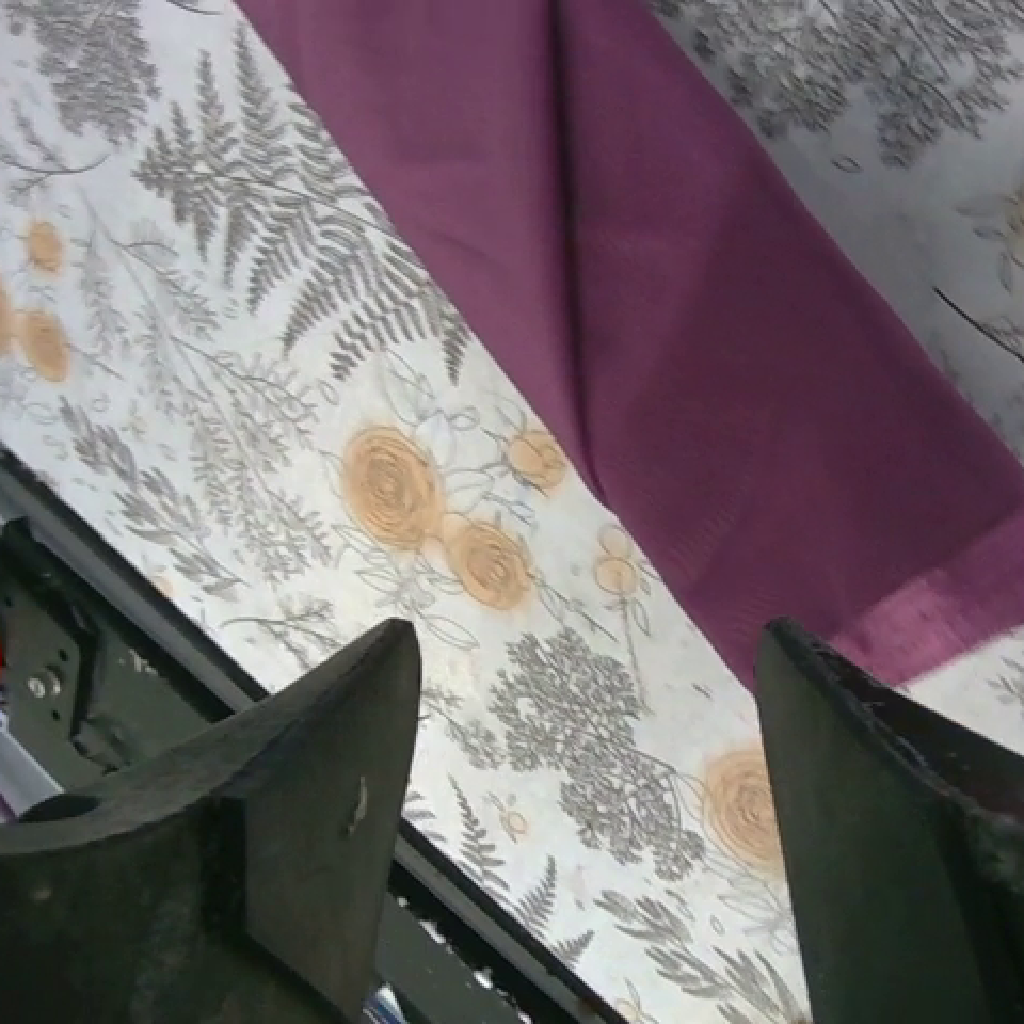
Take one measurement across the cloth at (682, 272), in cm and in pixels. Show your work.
Real span ~ 7.8 cm
Opposite edges: (525, 395), (790, 190)
Span in the image = sqrt((790 - 525)**2 + (395 - 190)**2) = 335 px
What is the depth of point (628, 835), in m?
0.282
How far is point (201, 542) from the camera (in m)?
0.344
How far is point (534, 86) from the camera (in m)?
0.203
